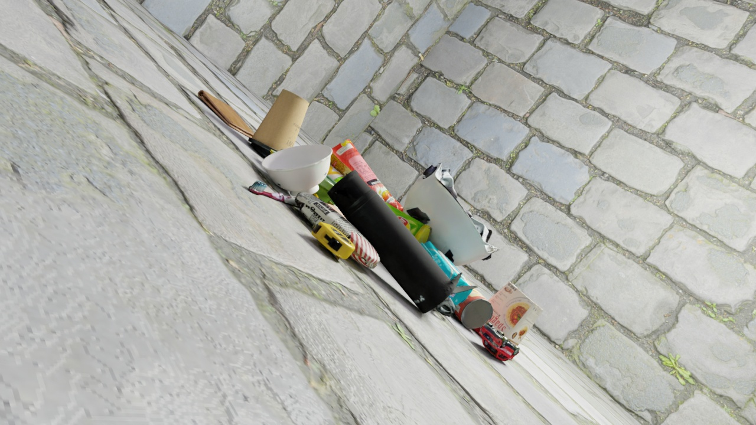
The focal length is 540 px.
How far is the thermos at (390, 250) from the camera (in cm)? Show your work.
Edges: (341, 180), (441, 303)
Actual span across the view ≈ 25.2 cm
Span in the image = √((441 − 341)² + (303 − 180)²) = 159 px
Distance = focal length × actual span / span in the image = 540 × 25.2 / 159 = 85.6 cm
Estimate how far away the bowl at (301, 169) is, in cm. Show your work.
Edges: (261, 166), (330, 166)
Actual span across the view ≈ 11.4 cm
Span in the image = 330 − 261 = 69 px
Distance = focal length × actual span / span in the image = 540 × 11.4 / 69 = 89.2 cm
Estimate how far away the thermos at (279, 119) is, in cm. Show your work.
Edges: (301, 97), (262, 156)
Actual span across the view ≈ 14.4 cm
Span in the image = √((301 − 262)² + (156 − 97)²) = 71 px
Distance = focal length × actual span / span in the image = 540 × 14.4 / 71 = 109.5 cm
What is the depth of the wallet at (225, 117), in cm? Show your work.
Edges: (201, 90), (251, 137)
Actual span across the view ≈ 14.8 cm
Span in the image = √((251 − 201)² + (137 − 90)²) = 69 px
Distance = focal length × actual span / span in the image = 540 × 14.8 / 69 = 115.8 cm
